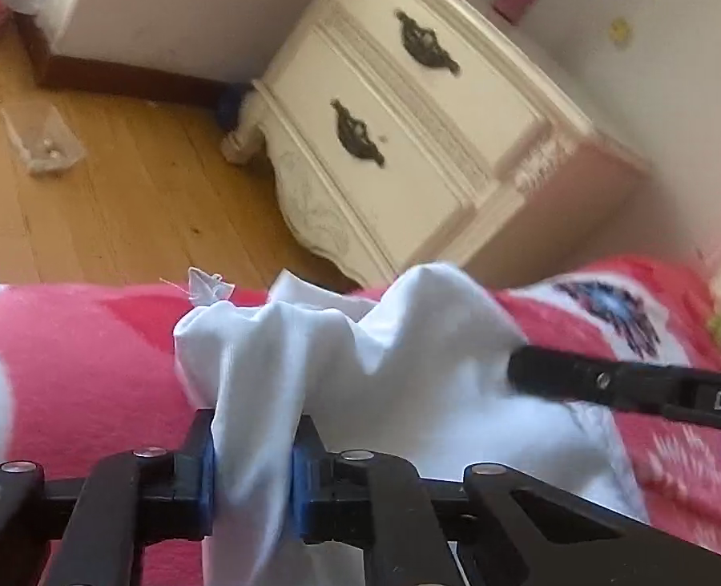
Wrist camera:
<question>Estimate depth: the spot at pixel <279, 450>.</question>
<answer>5.3 in</answer>
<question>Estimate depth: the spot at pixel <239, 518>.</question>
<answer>5.0 in</answer>
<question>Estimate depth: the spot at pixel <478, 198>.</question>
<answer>31.9 in</answer>
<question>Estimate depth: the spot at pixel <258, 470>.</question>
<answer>5.1 in</answer>
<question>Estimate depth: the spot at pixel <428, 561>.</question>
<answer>2.8 in</answer>
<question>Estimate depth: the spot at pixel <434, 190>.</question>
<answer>33.6 in</answer>
